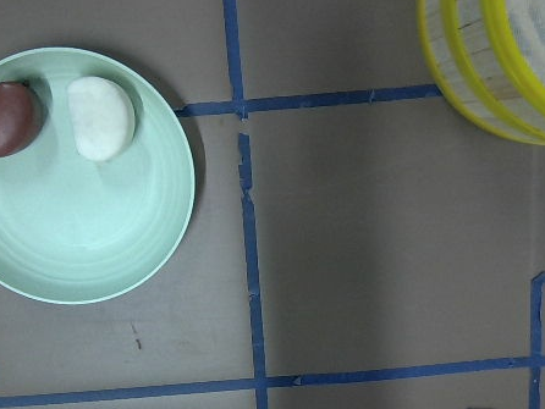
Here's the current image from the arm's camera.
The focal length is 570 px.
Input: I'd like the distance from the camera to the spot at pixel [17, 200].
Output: 44.7 centimeters from the camera.
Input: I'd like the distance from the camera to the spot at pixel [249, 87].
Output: 45.0 centimeters from the camera.
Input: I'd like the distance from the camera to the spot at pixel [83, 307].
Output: 47.0 centimeters from the camera.
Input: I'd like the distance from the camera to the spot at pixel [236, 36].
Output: 44.3 centimeters from the camera.
